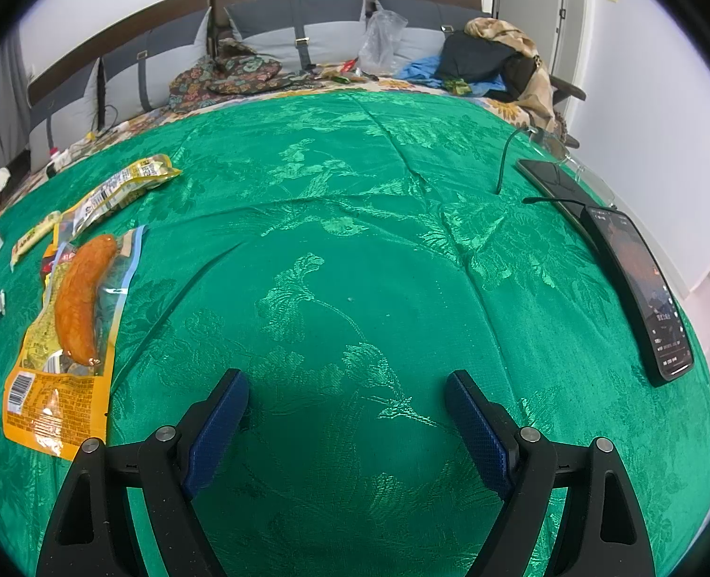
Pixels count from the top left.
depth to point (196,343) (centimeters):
12.7
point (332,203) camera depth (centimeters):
19.7
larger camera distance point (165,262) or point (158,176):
point (158,176)
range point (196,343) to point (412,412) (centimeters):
10.6
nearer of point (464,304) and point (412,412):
point (412,412)
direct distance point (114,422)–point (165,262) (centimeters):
10.7
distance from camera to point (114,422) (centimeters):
9.5
